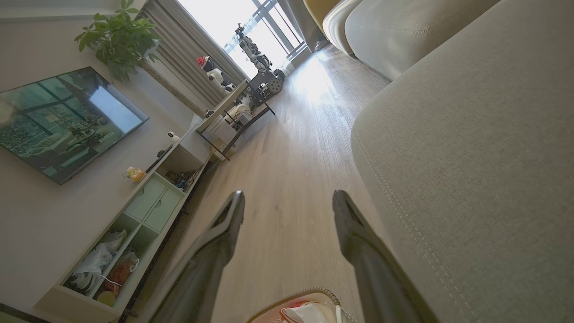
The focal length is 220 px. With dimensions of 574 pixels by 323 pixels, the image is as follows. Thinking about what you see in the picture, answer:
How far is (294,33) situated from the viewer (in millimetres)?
3440

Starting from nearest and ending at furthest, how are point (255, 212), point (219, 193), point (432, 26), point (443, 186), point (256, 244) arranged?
point (443, 186), point (432, 26), point (256, 244), point (255, 212), point (219, 193)

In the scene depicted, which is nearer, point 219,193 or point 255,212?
point 255,212

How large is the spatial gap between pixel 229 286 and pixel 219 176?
1.440 meters

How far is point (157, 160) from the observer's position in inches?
86.14

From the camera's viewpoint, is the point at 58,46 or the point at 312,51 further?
the point at 312,51

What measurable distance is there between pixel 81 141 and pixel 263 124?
1.583 meters

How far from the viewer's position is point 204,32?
10.747 feet

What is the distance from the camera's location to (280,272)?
2.605 ft

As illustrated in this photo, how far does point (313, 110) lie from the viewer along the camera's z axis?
1.689 m

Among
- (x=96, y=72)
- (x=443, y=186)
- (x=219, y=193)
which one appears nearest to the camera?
(x=443, y=186)

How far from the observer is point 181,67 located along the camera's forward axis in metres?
3.396

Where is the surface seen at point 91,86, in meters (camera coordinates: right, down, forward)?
(-1.896, -0.722, 2.112)

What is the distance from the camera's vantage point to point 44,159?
1.501m

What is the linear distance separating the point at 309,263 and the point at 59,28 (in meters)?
3.406

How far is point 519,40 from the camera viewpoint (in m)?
0.247

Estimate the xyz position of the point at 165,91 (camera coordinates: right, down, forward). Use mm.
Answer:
(-1628, -932, 2980)

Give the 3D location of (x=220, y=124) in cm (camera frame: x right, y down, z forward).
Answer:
(-72.9, -40.8, 246.7)

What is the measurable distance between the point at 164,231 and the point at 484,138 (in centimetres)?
187.6

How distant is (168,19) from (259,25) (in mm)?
1312

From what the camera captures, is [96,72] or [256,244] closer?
[256,244]

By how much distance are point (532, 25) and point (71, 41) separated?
346.0 cm

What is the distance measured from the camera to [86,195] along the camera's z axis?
1.652 meters
